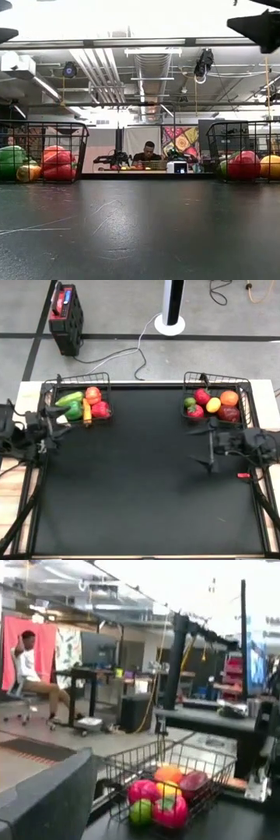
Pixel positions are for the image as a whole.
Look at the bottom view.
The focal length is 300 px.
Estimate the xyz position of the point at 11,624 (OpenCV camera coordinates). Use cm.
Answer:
(-218.3, -129.6, 537.5)

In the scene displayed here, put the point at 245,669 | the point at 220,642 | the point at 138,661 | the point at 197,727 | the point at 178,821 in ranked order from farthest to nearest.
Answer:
the point at 138,661 > the point at 220,642 > the point at 197,727 > the point at 245,669 > the point at 178,821

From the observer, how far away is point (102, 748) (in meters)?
3.739

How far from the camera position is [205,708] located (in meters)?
1.329

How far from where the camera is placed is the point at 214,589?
4.610 meters

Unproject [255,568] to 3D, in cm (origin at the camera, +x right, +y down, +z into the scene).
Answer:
(155.4, -176.3, 391.8)

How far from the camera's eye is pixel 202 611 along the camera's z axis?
4784 millimetres

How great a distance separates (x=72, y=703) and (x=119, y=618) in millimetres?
2094

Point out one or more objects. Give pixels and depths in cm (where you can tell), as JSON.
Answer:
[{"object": "wire basket", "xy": [121, 764]}, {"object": "red backdrop", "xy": [45, 639], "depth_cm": 550.4}, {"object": "person", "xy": [28, 657], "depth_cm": 518.4}]

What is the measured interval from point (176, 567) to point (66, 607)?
7.765ft

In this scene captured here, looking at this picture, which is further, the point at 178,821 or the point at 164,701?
the point at 164,701

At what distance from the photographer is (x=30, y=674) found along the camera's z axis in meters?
5.134

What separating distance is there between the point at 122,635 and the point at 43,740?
232.0 cm

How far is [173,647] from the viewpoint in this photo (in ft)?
4.009

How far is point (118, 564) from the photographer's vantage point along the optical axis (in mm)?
4136

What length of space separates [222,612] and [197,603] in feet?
1.395

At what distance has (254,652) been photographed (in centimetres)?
109.7

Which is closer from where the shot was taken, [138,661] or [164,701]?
[164,701]
